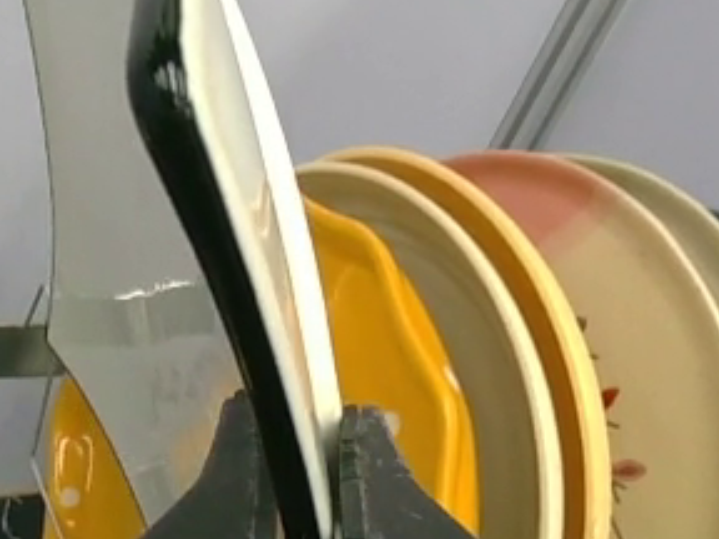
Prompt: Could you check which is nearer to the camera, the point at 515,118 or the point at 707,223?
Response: the point at 707,223

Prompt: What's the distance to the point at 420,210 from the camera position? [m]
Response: 0.271 m

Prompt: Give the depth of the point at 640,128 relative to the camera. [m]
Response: 0.768 m

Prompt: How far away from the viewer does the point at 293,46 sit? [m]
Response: 0.653 m

